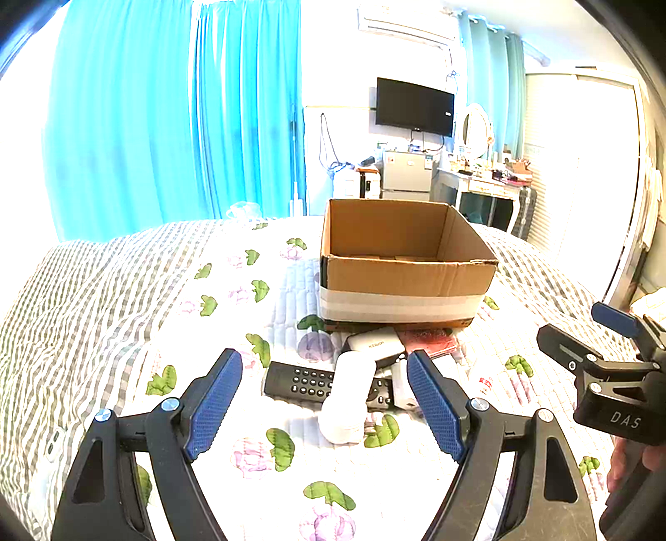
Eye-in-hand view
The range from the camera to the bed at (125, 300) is 1.1 ft.
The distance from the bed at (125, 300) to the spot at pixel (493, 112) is 9.5 ft.
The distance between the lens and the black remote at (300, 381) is 0.9 ft.
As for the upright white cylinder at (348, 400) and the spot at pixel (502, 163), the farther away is the spot at pixel (502, 163).
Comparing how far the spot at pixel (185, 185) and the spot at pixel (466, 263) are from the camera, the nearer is the spot at pixel (466, 263).
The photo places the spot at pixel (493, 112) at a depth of 5.4 ft.
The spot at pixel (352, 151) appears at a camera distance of 5.6 ft.
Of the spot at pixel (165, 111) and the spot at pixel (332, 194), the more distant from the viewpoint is the spot at pixel (332, 194).
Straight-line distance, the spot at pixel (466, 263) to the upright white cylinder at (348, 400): 0.7 ft.
